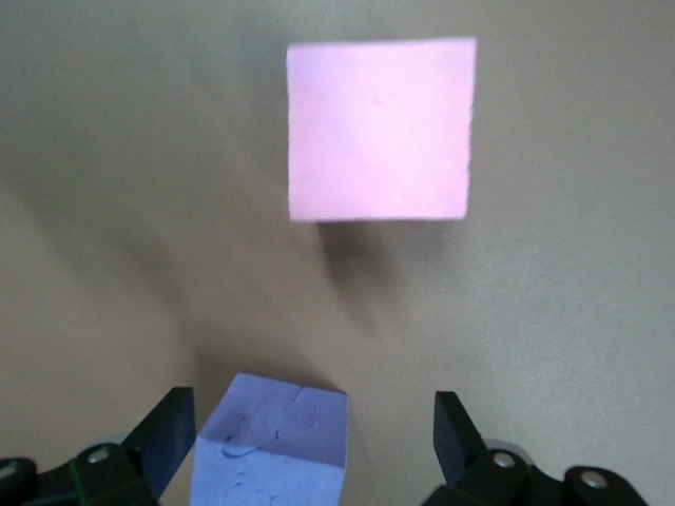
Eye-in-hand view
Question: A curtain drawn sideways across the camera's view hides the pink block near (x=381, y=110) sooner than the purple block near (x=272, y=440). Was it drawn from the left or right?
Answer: right

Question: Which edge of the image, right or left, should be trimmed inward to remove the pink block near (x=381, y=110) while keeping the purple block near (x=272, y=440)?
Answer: right

